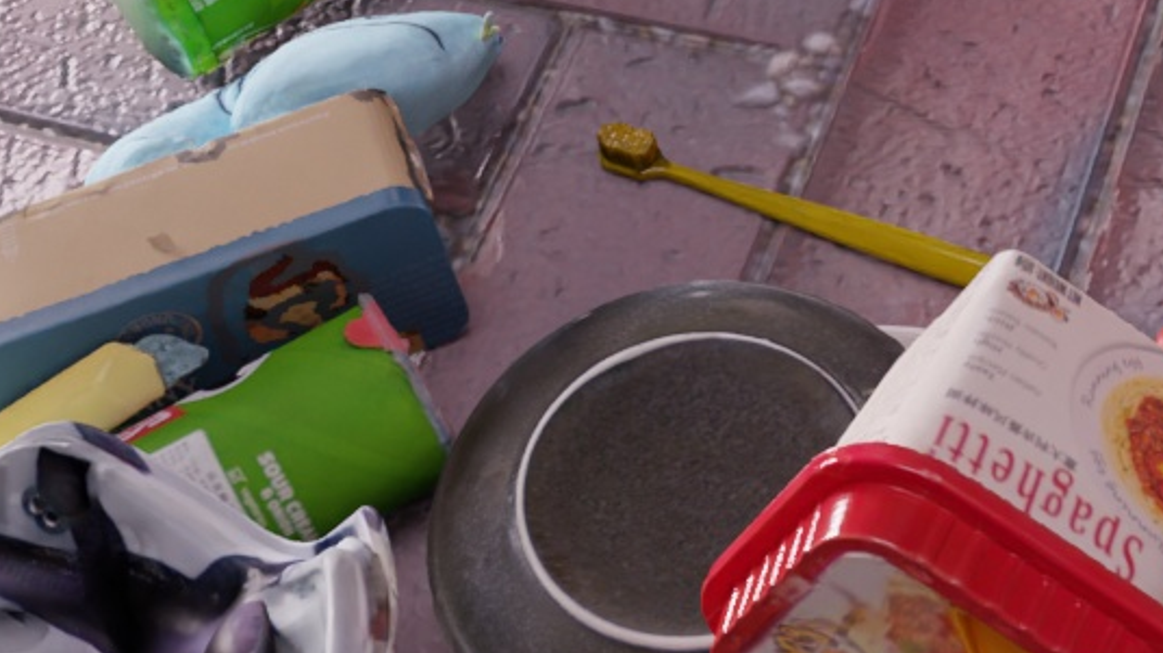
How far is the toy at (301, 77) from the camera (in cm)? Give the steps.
Opposite edges: (85, 182), (498, 27)
Actual size ≈ 16.5 cm
Size in pixels = √((498 - 85)² + (182 - 27)²) = 441 px
Focal length ≈ 1990 px
Distance = focal length · actual size / size in pixels = 1990 · 16.5 / 441 = 74.5 cm
